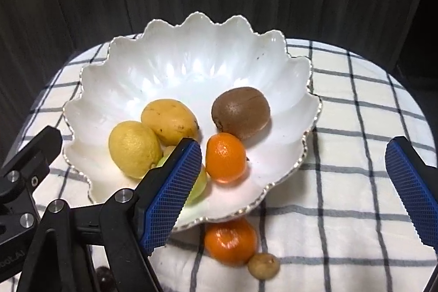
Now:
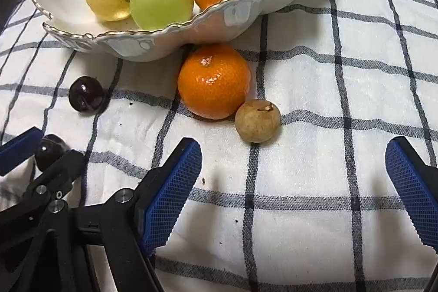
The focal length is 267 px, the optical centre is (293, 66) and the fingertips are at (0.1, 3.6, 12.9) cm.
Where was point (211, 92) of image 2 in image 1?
[231, 254]
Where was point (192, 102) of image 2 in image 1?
[218, 258]
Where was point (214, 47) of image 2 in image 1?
[229, 222]
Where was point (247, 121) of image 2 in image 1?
[257, 270]
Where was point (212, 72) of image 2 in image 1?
[231, 242]
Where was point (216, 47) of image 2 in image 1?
[231, 222]
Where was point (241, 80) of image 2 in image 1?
[251, 244]
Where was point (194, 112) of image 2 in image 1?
[219, 261]
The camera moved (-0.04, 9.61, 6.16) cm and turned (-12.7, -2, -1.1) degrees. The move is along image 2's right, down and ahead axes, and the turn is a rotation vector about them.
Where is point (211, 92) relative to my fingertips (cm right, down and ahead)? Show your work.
Same point in image 1: (231, 254)
Lens distortion: too large to triangulate
Depth by eye ≈ 14.4 cm
Right of the camera ≈ -4.6 cm
Down from the camera ≈ 1.5 cm
Offset = (right, down, depth) - fingertips = (-4.6, 1.5, 14.4) - (0.1, 3.6, 12.9) = (-4.7, -2.1, 1.5) cm
If I closed now, would that point be between the fingertips? no
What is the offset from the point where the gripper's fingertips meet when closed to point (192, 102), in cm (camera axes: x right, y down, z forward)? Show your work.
Same point in image 1: (218, 258)
Lens distortion: too large to triangulate
Depth by eye ≈ 14.7 cm
Right of the camera ≈ -5.9 cm
Down from the camera ≈ 2.1 cm
Offset = (right, down, depth) - fingertips = (-5.9, 2.1, 14.7) - (0.1, 3.6, 12.9) = (-6.0, -1.5, 1.8) cm
If I closed now, would that point be between the fingertips? no
